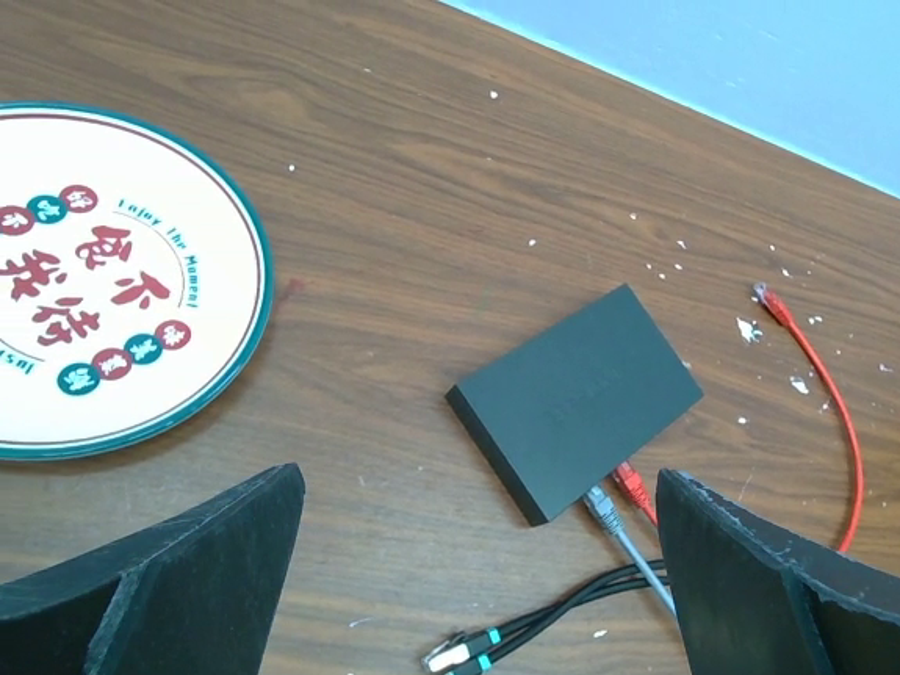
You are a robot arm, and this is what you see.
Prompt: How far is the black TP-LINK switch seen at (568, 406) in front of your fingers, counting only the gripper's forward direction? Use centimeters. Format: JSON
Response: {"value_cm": 16.8}

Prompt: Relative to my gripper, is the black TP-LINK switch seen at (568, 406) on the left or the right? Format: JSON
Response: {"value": "right"}

